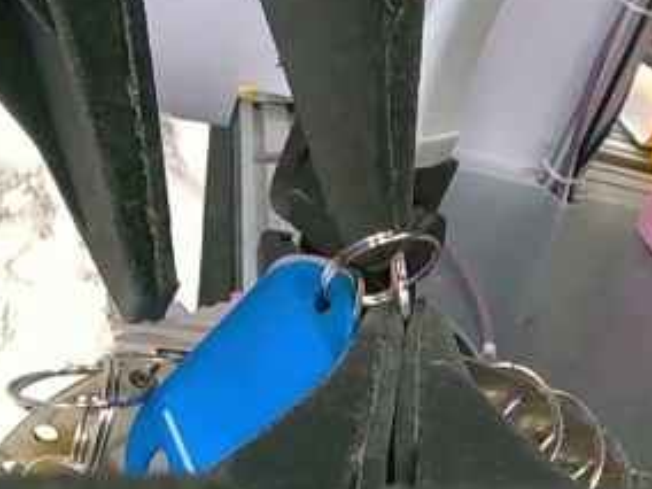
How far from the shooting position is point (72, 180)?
118 mm

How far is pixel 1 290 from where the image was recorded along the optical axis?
0.51 m

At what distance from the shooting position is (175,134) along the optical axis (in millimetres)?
699

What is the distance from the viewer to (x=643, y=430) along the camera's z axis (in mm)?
558

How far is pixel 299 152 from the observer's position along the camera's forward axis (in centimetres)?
45.4

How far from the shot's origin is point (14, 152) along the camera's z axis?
24.22 inches

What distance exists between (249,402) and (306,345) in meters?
0.01

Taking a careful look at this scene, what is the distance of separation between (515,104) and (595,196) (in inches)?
5.12

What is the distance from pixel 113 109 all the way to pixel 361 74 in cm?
3.5

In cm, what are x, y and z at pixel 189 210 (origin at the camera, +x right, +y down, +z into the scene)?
(-9.0, -2.4, 62.0)

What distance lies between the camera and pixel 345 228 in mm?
137

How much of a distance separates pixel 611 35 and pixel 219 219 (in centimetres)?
37.0

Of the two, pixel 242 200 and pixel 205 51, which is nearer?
pixel 242 200

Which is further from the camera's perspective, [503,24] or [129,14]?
[503,24]

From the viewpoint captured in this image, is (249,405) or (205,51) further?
(205,51)

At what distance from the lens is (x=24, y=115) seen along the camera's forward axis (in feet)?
0.41

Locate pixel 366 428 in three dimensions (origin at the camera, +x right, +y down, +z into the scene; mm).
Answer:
(4, 19, 94)

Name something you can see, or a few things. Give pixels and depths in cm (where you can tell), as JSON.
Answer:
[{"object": "blue-capped key", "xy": [244, 366], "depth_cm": 13.6}, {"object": "small silver split ring", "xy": [389, 262]}]
